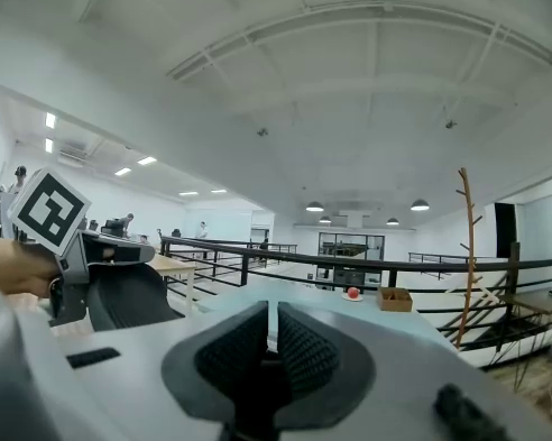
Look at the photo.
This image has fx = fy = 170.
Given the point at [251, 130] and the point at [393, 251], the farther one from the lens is the point at [393, 251].
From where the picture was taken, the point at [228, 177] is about 3.8 m away.
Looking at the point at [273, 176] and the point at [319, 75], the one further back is the point at [273, 176].
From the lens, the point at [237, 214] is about 6.5 m away.
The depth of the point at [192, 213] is 6.7 m.
